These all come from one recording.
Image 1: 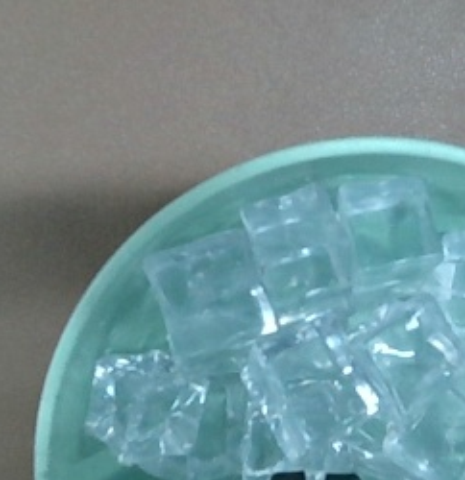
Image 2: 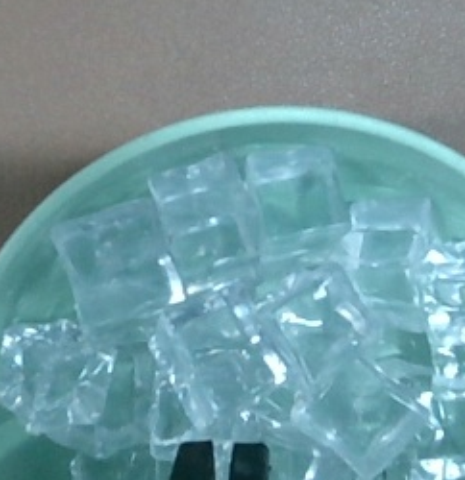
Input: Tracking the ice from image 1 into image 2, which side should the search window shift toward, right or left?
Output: Left
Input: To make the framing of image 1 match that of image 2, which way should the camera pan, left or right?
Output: Right
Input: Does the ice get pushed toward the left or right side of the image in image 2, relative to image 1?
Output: Left
